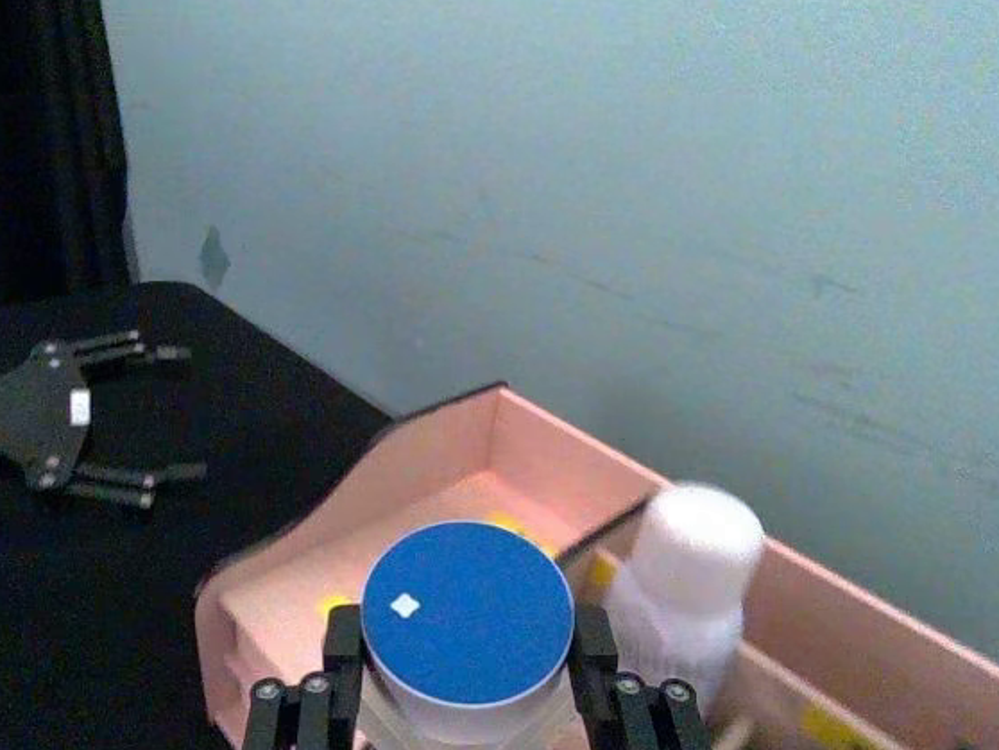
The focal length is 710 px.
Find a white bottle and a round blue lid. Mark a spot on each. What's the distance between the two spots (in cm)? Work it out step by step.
White bottle: pixel (675, 596), depth ≈ 21.4 cm
Round blue lid: pixel (468, 607), depth ≈ 15.2 cm
Gap across the image ≈ 6.8 cm
Depth gap = 21.4 − 15.2 = 6.2 cm
Straight-line distance = √(gap across the image² + depth gap²) = √(6.8² + 6.2²) = 9.2 cm
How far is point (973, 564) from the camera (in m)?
0.33
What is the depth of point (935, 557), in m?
0.34
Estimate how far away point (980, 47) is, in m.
0.27
